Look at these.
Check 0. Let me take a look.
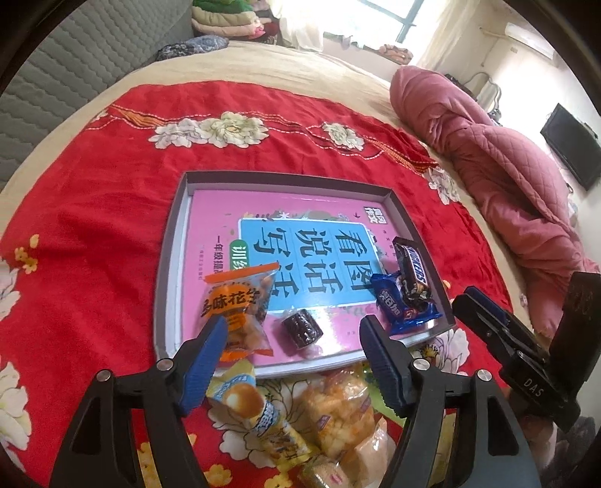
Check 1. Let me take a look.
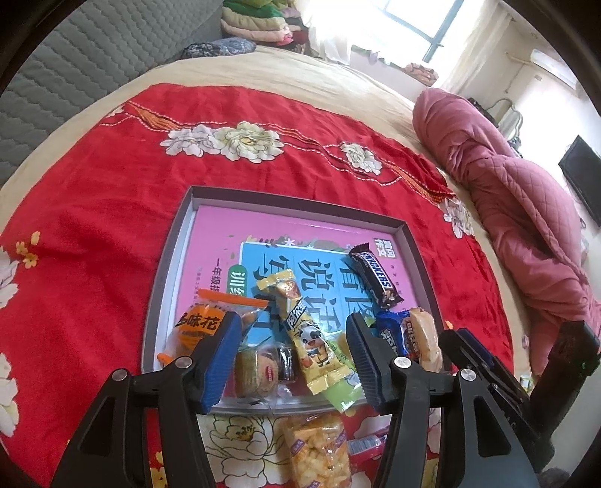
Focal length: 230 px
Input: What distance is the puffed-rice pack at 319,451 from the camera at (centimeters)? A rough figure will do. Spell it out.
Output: thirteen centimetres
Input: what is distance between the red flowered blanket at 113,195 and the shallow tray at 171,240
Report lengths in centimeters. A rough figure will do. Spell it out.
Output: thirteen centimetres
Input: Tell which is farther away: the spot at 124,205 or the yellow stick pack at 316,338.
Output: the spot at 124,205
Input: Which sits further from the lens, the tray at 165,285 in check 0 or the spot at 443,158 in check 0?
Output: the spot at 443,158 in check 0
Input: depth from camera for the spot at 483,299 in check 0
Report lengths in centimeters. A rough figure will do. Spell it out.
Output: eighteen centimetres
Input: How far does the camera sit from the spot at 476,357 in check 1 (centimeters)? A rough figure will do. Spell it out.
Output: twelve centimetres
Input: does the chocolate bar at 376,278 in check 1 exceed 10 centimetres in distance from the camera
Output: yes
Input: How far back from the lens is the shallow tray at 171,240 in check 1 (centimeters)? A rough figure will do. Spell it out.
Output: twenty centimetres
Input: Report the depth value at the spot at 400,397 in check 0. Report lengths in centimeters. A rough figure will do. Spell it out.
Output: six centimetres
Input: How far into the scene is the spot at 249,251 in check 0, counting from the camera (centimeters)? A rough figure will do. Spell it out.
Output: twenty-four centimetres
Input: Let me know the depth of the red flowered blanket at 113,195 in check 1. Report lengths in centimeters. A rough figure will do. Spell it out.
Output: twenty-two centimetres
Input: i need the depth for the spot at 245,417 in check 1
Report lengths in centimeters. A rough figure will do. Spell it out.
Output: fifteen centimetres
